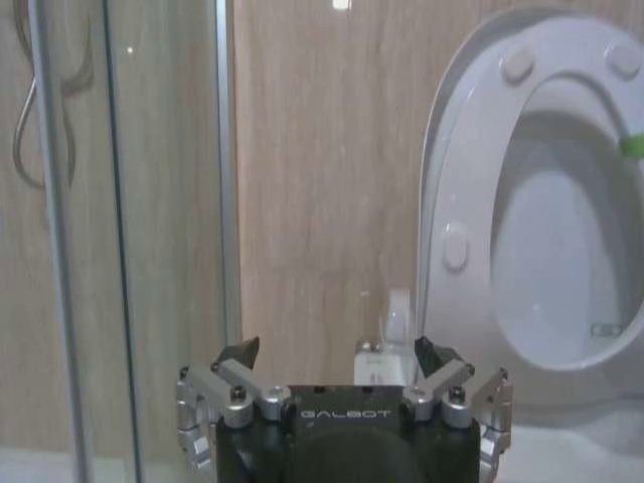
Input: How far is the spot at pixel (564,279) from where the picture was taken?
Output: I'd estimate 52.3 centimetres.
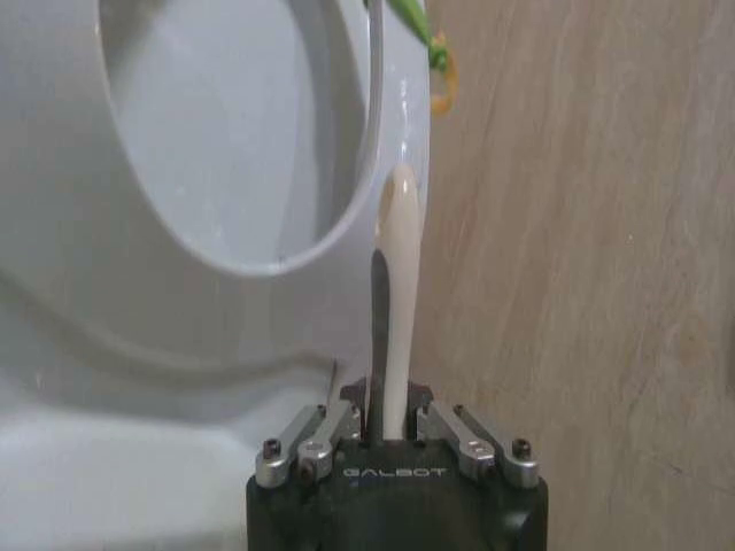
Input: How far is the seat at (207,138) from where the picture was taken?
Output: I'd estimate 32.0 centimetres.
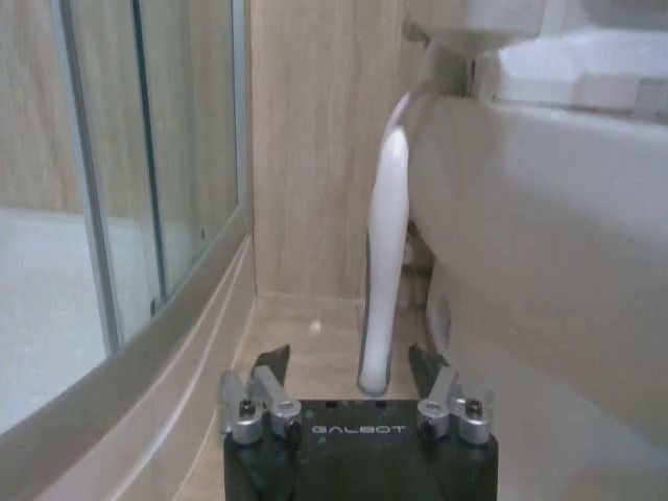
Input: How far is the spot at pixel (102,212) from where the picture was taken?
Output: I'd estimate 39.3 centimetres.
